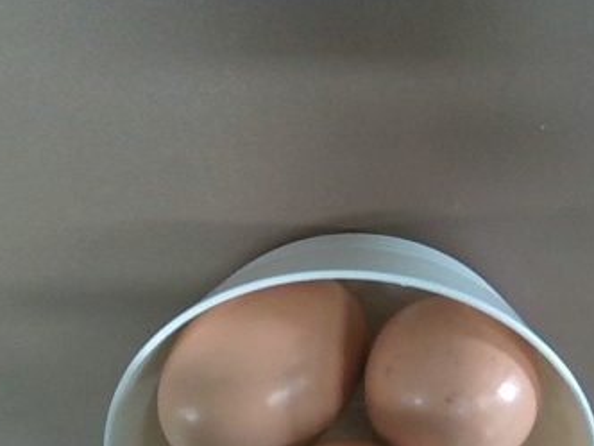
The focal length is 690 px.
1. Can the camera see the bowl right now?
yes
